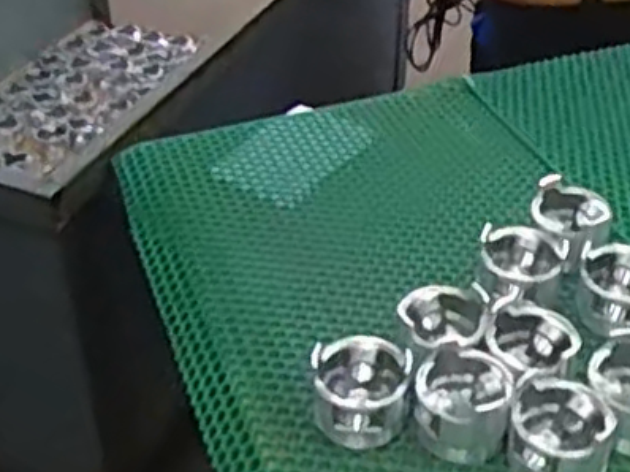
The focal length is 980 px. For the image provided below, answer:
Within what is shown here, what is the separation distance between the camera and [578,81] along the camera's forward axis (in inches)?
40.43

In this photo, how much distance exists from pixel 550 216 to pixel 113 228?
0.42m

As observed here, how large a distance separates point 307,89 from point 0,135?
2.000ft

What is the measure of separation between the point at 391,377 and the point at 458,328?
6.4 centimetres

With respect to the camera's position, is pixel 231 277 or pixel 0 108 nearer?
pixel 231 277

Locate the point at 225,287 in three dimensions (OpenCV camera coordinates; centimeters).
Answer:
(-7.1, 4.0, 78.8)

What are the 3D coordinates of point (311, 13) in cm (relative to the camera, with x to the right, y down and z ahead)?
(-0.6, -30.7, 133.3)

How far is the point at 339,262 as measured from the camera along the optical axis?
2.688 feet

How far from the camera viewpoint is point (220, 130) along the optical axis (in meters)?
0.96

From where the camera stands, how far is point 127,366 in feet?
3.65

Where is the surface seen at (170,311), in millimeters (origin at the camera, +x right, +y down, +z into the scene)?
(-113, 58, 778)

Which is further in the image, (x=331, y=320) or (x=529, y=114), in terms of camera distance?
(x=529, y=114)

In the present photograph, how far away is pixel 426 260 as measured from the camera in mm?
824

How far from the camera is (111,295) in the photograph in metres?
1.02

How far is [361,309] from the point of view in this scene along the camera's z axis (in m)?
0.77

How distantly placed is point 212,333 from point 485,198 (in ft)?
0.94

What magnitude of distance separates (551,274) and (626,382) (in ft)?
0.36

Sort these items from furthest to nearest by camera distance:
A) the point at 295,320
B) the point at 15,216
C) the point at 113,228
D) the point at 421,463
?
the point at 15,216 > the point at 113,228 > the point at 295,320 > the point at 421,463

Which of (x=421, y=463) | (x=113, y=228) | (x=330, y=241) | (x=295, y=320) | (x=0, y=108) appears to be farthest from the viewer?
(x=0, y=108)

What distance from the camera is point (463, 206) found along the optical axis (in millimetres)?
878

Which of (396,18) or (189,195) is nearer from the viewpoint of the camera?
(189,195)

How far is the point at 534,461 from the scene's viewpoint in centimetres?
62.4

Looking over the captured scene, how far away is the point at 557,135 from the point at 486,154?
0.08 m
